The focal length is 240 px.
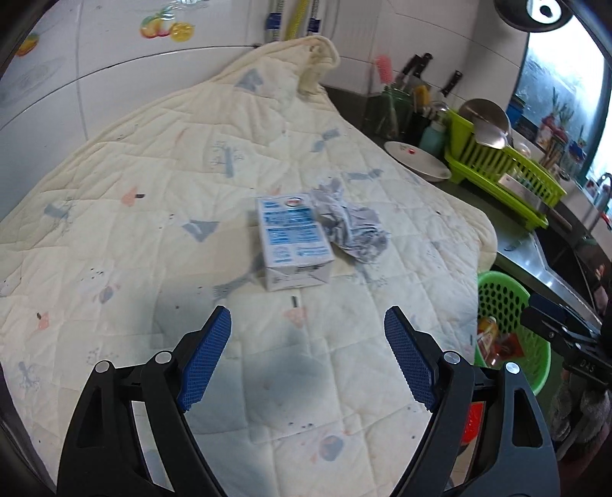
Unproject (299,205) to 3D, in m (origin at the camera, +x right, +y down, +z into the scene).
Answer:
(-0.010, -0.047, 0.267)

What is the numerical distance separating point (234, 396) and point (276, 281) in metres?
0.114

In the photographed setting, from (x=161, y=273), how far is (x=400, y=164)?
476mm

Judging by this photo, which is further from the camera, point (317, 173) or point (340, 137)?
point (340, 137)

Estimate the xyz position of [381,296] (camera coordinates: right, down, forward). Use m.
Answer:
(0.082, 0.055, 0.250)

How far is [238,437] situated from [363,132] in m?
0.761

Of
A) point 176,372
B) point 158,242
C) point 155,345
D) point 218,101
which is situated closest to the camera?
point 176,372

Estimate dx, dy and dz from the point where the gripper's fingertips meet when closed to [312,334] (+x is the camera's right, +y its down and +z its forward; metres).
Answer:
(0.004, 0.047, 0.079)

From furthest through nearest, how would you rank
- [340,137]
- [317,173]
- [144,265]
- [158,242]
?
[340,137], [317,173], [158,242], [144,265]

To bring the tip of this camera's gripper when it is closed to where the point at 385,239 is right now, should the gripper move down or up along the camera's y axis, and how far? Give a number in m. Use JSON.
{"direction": "up", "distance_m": 0.044}

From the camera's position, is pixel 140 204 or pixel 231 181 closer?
pixel 140 204

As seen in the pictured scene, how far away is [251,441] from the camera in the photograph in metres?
0.134

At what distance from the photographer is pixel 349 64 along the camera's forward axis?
0.536 meters

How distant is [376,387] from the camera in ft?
0.588

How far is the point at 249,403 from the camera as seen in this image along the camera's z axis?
156 mm

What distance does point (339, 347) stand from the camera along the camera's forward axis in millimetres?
204

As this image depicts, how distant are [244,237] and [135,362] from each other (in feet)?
0.626

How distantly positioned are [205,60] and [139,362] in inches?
17.46

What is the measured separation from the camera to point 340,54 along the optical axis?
0.519 m

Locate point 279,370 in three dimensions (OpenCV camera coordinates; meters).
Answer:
(-0.024, 0.105, 0.181)

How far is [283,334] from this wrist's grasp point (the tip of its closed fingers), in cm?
9.0

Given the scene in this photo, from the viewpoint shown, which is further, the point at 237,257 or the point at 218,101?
the point at 218,101

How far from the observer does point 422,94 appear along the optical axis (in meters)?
0.608

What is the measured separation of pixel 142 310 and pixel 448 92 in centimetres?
98.2

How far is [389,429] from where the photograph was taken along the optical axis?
151 millimetres

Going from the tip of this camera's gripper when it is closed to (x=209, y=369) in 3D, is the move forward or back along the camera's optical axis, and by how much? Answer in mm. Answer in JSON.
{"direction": "back", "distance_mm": 49}

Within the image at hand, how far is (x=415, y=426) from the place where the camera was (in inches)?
5.99
